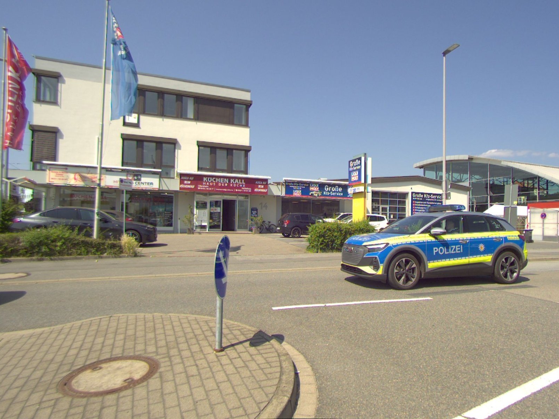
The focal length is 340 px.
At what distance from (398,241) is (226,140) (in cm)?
2140

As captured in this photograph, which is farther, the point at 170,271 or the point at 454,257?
the point at 170,271

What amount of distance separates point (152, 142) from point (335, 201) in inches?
663

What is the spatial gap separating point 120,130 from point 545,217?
30.4 metres

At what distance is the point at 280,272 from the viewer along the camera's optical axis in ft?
30.8

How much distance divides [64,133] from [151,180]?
21.7 feet

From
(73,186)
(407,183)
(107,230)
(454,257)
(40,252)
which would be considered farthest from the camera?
(407,183)

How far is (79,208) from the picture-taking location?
27239 mm

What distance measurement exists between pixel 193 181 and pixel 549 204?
24876 millimetres

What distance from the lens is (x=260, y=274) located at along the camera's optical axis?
29.7ft

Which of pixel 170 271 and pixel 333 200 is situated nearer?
pixel 170 271

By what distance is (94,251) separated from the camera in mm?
11092

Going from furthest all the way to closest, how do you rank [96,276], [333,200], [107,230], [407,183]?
[333,200] → [407,183] → [107,230] → [96,276]

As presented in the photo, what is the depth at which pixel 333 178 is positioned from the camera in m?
29.0

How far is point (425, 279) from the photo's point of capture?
25.4 ft

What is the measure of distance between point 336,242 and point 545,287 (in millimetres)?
7582

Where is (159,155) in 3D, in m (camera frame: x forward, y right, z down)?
(25.19, -8.49, -3.66)

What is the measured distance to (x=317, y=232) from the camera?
44.6ft

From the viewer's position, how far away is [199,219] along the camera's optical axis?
24228mm

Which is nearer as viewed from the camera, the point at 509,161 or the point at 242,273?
the point at 242,273

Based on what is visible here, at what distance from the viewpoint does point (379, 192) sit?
122ft

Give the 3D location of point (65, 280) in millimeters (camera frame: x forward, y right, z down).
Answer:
(8118, -4813, 1552)

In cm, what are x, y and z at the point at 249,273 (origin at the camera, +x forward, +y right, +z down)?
(913, -77, 162)
